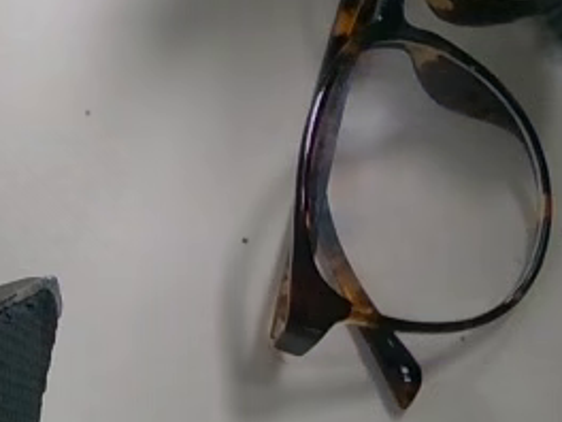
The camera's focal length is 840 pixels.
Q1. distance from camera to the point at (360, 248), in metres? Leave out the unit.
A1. 0.151

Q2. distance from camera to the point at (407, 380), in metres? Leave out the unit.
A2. 0.137

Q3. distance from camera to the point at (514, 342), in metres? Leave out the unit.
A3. 0.137

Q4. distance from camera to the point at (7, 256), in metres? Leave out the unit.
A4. 0.163

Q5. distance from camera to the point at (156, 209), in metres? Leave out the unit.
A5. 0.162

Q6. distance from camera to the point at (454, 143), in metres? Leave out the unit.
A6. 0.158

